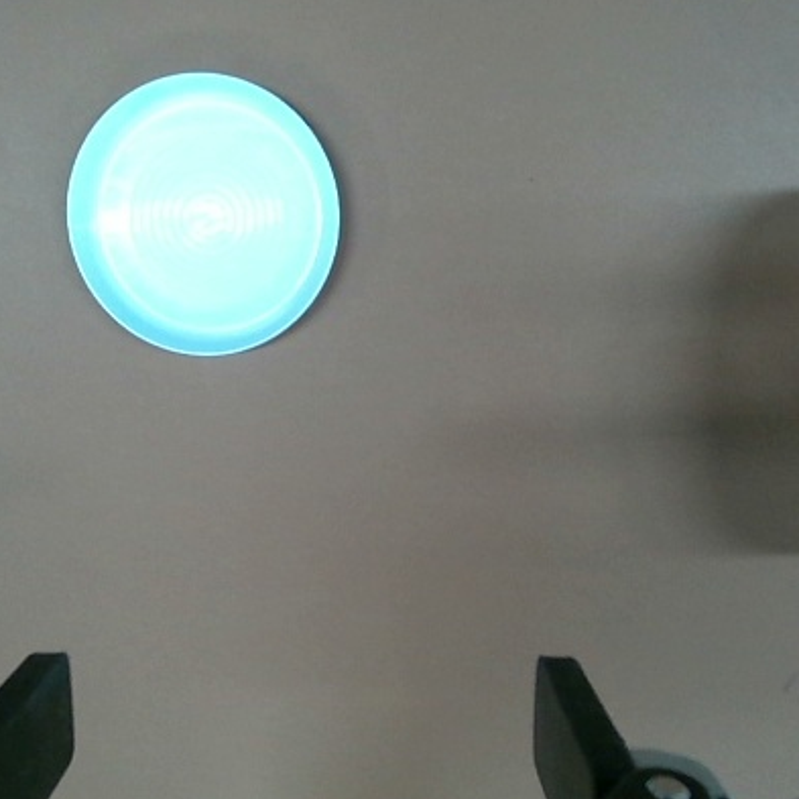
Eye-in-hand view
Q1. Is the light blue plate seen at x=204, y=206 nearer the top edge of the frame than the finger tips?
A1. Yes.

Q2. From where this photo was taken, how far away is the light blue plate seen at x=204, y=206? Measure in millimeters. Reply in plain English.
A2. The distance from the camera to the light blue plate is 536 mm.

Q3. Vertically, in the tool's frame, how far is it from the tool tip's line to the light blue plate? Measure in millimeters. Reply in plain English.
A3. In the end effector frame, the vertical misalignment between the approach axis and the light blue plate is 163 mm up.

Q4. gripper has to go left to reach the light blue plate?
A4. Yes

